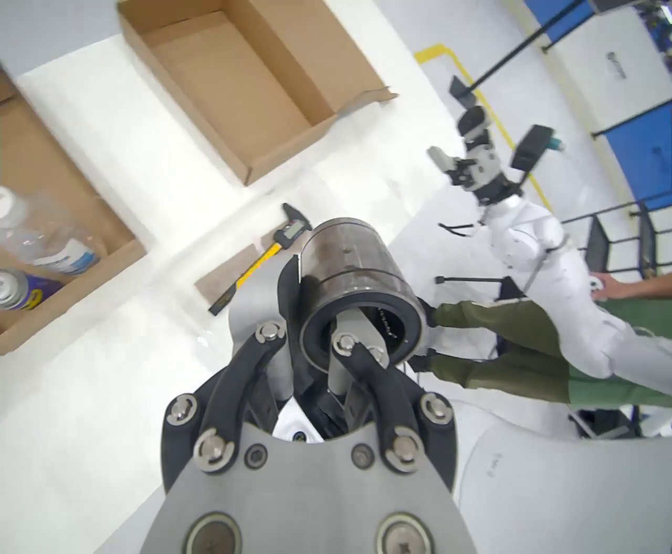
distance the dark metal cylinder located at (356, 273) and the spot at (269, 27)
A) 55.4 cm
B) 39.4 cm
A)
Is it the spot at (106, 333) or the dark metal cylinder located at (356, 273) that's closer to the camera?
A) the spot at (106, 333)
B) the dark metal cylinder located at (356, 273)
B)
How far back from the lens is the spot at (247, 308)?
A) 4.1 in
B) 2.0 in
A)
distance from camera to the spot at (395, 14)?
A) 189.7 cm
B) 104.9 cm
A)
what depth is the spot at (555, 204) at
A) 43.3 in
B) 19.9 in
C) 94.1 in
C)
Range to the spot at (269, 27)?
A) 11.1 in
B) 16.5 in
B)
